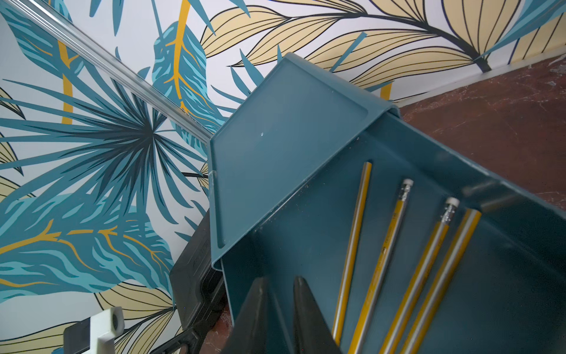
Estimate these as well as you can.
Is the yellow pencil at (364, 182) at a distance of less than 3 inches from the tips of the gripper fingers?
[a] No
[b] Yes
a
